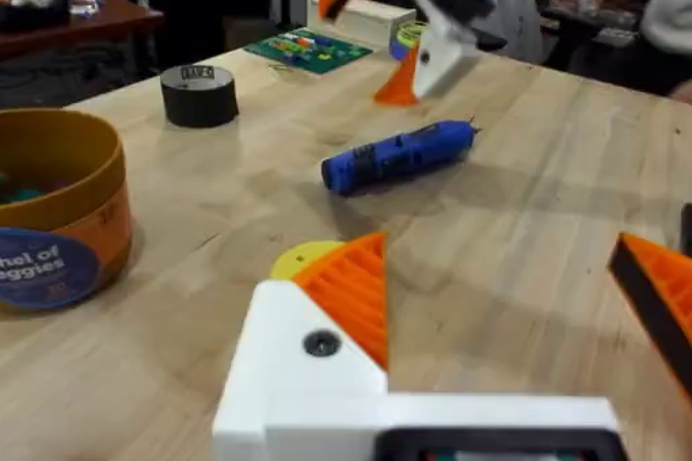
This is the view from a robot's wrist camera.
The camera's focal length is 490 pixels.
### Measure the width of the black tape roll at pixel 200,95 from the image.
8.4 cm

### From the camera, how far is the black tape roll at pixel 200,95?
57.5 cm

